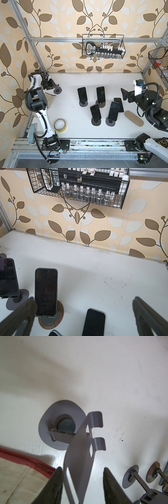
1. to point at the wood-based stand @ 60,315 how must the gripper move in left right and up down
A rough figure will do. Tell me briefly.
Shift 0.09 meters to the left and 0.30 meters down.
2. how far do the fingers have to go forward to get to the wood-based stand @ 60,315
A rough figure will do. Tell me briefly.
Around 0.16 meters to go.
